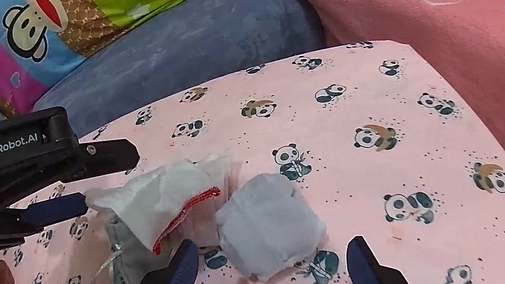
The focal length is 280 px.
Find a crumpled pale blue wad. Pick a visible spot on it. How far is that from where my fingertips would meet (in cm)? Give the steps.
Where the fingertips would meet: pixel (274, 254), depth ≈ 12.9 cm
Crumpled pale blue wad: pixel (271, 228), depth ≈ 14.9 cm
Ahead = object depth - fingertip depth = 14.9 - 12.9 = 2.0 cm
Right of the fingertips ≈ -0.2 cm
Down from the fingertips ≈ -0.8 cm
Distance = √(ahead² + right² + down²) = √(2.0² + (-0.2)² + (-0.8)²) = 2.2 cm
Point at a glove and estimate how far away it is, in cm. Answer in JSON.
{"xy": [162, 198], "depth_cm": 16.2}
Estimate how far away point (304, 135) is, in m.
0.230
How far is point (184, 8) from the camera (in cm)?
65.1
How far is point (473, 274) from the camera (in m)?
0.131
